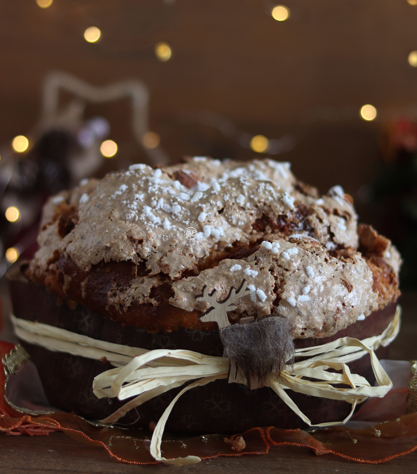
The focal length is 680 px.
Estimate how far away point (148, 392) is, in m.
0.363
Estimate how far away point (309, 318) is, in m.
0.355
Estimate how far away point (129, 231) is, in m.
0.370
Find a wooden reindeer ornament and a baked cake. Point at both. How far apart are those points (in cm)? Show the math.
Wooden reindeer ornament: pixel (249, 340), depth ≈ 34.3 cm
Baked cake: pixel (168, 265), depth ≈ 36.3 cm
Gap in the image plane ≈ 5.7 cm
Depth gap = 36.3 − 34.3 = 2.0 cm
Total distance = √(gap in the image plane² + depth gap²) = √(5.7² + 2.0²) = 6.0 cm
